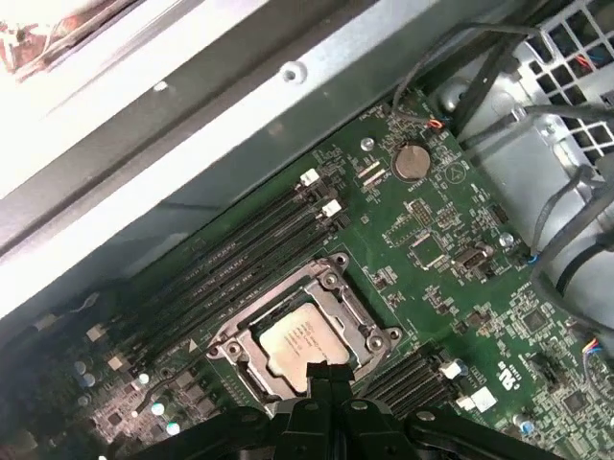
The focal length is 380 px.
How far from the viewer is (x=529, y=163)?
243 mm

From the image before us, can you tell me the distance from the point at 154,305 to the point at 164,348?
0.027 meters

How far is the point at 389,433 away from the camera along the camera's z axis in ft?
0.315

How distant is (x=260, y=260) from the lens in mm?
226

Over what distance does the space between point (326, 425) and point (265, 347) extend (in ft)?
0.420

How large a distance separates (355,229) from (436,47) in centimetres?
10.5

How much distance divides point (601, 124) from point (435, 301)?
13.6cm

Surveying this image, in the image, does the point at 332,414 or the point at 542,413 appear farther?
the point at 542,413

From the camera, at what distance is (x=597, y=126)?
213 mm

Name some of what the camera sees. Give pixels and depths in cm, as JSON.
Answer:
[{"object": "cpu", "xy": [295, 340], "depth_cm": 22.4}]

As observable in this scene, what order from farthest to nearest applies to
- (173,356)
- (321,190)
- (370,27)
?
(173,356) > (321,190) > (370,27)

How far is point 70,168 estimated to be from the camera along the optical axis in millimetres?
75

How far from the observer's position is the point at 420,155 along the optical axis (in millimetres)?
221

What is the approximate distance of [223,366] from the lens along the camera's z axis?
9.17 inches

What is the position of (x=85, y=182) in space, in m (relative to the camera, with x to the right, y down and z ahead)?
(-0.044, -0.010, 0.076)

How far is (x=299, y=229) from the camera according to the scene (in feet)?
0.739

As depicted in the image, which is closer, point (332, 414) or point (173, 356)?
point (332, 414)

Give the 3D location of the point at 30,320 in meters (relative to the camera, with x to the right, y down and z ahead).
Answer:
(-0.130, 0.040, 0.176)
